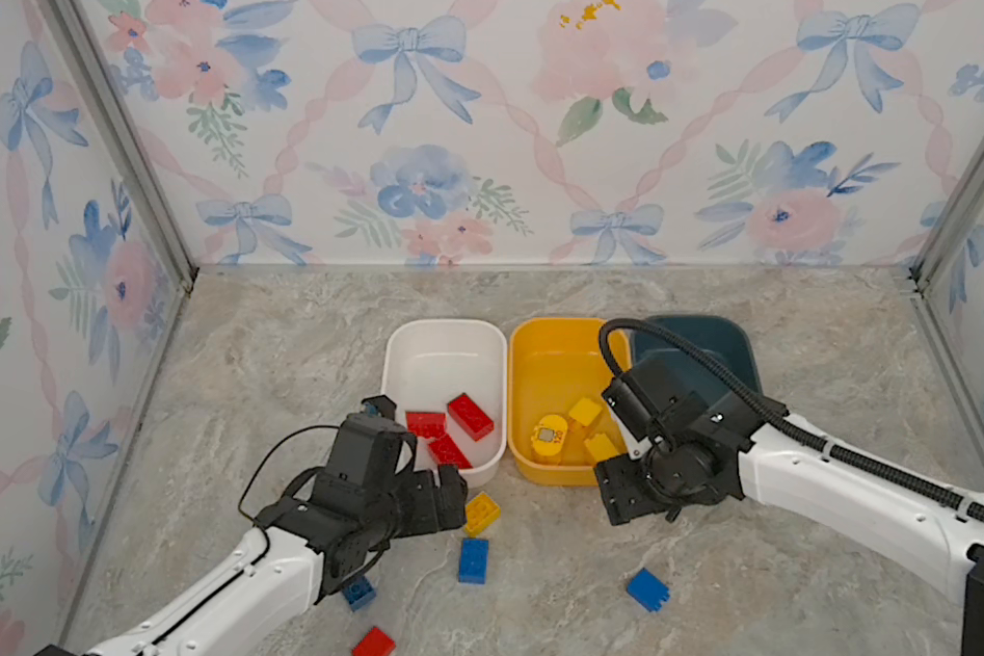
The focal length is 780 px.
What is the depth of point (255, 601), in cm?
53.5
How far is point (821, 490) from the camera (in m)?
0.56
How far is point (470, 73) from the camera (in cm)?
101.1
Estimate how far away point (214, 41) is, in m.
0.98
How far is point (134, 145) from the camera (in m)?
1.07
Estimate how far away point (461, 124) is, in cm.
106.8
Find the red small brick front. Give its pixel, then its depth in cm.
(374, 647), 85.8 cm
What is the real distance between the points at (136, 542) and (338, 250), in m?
0.53
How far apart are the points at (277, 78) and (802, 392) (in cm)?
82.8
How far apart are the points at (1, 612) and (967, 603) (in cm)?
89.9
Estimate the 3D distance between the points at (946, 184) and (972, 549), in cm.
84.4
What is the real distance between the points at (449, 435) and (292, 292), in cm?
37.0
